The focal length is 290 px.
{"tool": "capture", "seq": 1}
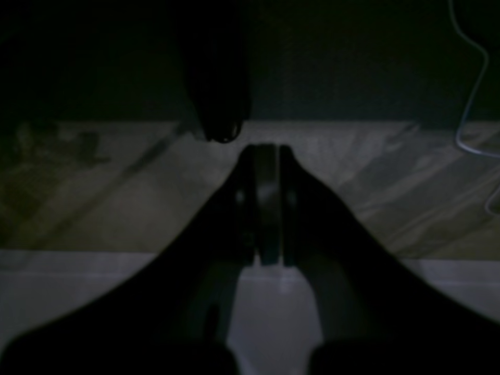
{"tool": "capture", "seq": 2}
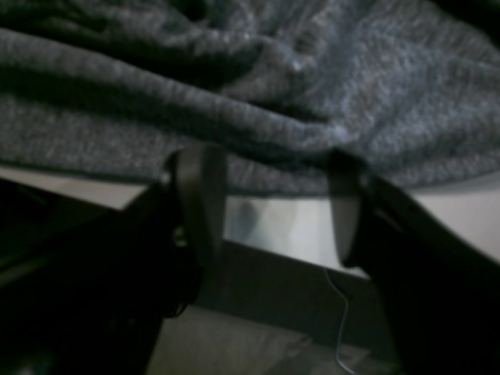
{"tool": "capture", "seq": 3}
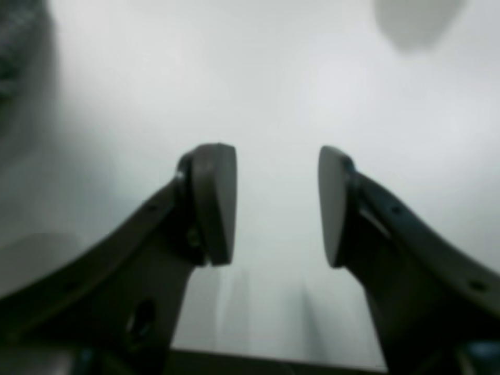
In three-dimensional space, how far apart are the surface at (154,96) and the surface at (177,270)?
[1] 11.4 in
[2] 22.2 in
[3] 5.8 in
[3]

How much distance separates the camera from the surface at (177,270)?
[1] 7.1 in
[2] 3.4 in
[2]

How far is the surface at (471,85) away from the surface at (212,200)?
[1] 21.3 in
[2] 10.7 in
[2]

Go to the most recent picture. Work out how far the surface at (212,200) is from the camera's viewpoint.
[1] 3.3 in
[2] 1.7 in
[1]

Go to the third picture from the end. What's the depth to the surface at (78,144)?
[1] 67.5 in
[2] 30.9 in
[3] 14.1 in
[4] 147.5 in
[2]

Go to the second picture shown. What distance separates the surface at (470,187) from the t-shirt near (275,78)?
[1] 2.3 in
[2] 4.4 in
[2]

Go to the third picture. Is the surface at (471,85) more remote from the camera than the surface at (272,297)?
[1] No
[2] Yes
[2]

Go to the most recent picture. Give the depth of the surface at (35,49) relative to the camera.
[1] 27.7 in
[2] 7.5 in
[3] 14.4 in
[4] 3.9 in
[2]

